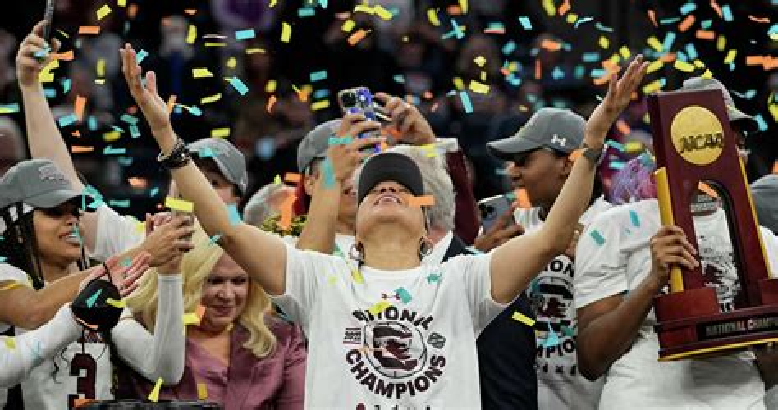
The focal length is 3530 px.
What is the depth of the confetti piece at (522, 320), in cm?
1218.6
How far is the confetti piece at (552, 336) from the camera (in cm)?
1295.0
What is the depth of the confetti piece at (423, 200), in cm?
1160.9
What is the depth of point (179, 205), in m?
11.274
